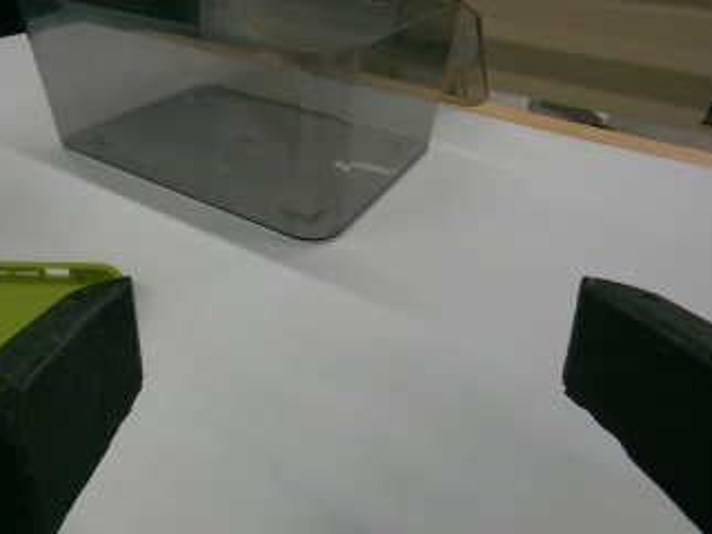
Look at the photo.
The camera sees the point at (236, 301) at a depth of 216 mm.
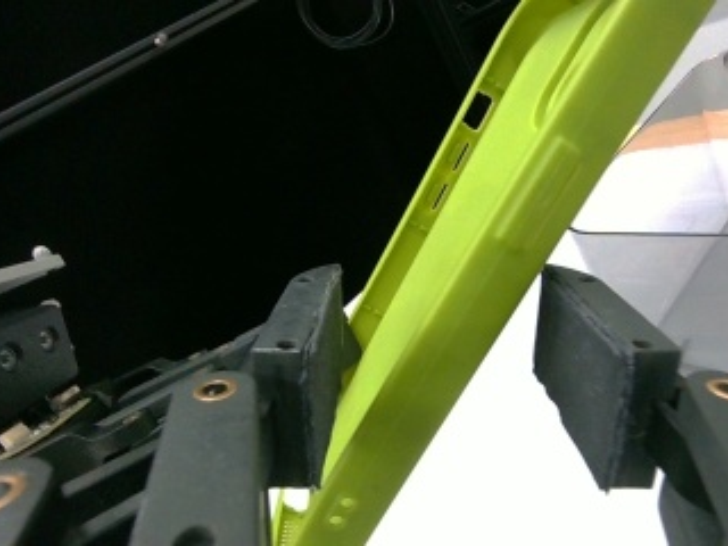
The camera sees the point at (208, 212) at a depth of 1213 mm.
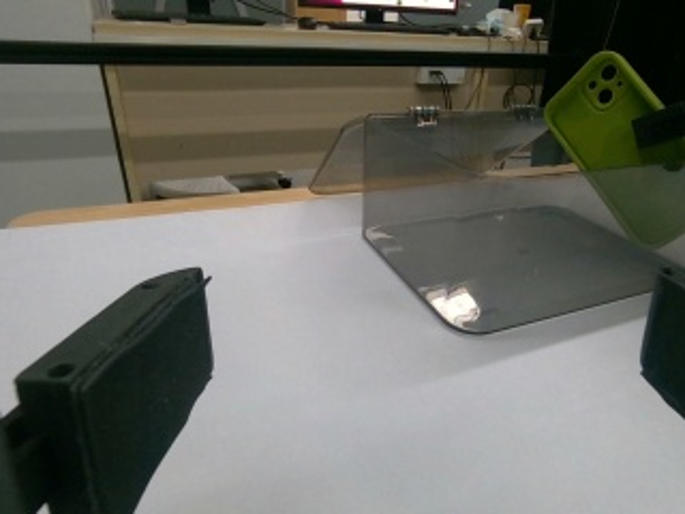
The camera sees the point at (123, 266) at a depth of 342 mm.
